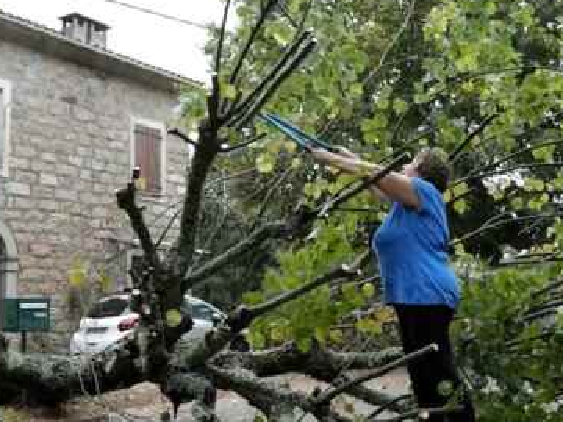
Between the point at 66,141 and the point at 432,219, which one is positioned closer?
the point at 432,219

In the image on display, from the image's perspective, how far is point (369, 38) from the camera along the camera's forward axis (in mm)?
7651

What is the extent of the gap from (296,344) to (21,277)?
9751 mm

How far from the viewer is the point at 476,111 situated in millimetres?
6059

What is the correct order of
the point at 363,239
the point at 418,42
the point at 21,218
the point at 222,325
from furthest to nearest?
the point at 21,218 → the point at 418,42 → the point at 363,239 → the point at 222,325

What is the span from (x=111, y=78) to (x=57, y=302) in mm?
4059

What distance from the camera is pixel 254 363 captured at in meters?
4.75

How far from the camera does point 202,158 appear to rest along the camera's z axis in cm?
339

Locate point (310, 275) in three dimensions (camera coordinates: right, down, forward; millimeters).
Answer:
(126, 282, 3733)

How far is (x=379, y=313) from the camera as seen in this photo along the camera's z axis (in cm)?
430

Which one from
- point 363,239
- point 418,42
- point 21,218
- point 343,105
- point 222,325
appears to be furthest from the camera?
point 21,218

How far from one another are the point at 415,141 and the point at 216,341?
6.00ft

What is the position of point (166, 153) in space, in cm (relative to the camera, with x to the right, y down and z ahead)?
(-214, -107, 1597)

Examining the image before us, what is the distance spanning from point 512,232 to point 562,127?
818 centimetres

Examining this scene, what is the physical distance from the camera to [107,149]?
48.4 ft

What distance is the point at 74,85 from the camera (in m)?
14.3

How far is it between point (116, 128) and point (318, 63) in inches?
453

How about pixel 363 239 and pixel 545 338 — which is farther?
pixel 363 239

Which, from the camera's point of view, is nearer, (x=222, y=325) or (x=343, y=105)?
(x=222, y=325)

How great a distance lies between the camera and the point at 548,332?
405 cm

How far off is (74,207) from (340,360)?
10219 mm

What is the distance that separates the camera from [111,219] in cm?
1467

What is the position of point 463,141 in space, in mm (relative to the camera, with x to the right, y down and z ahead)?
(977, -374, 4598)
